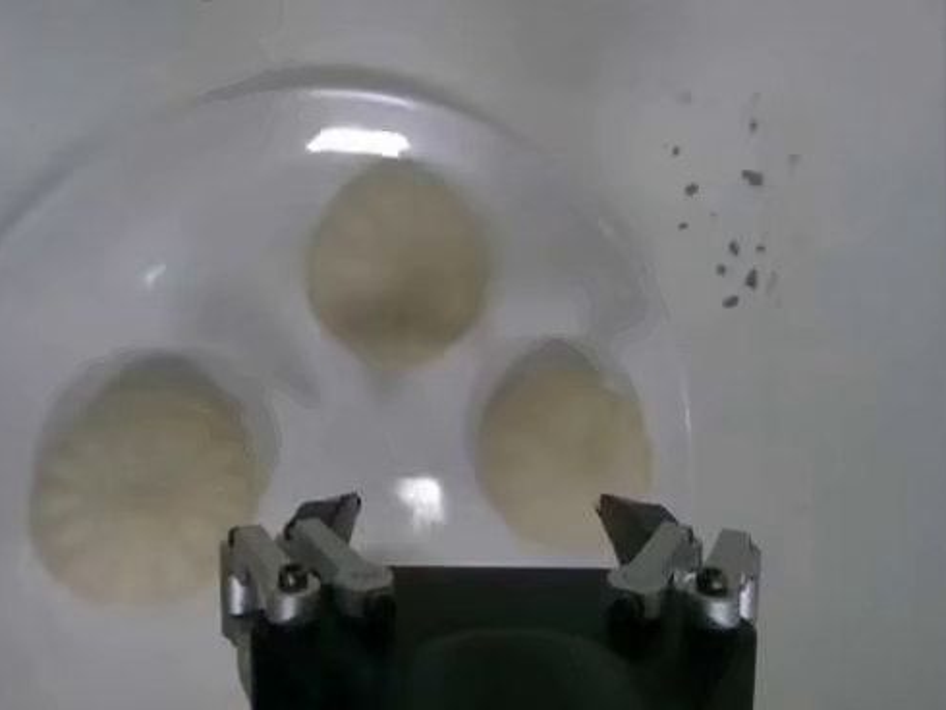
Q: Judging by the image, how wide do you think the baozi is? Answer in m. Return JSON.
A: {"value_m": 0.084}
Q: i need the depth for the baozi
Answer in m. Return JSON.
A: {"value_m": 0.282}
